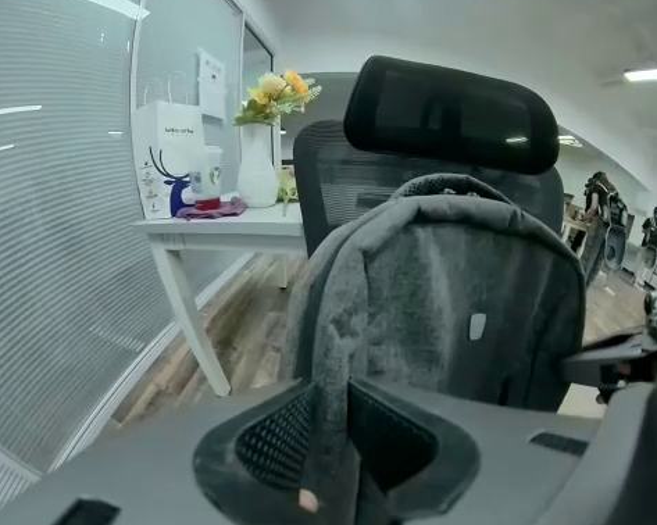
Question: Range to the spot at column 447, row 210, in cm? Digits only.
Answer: 12.6

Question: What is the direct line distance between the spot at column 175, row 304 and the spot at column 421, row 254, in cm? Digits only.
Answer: 66.0

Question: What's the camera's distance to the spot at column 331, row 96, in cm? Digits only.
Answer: 320.6

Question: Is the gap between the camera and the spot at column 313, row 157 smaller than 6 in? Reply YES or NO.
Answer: NO

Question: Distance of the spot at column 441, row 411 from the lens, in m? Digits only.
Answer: 0.060

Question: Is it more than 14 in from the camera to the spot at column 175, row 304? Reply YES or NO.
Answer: YES

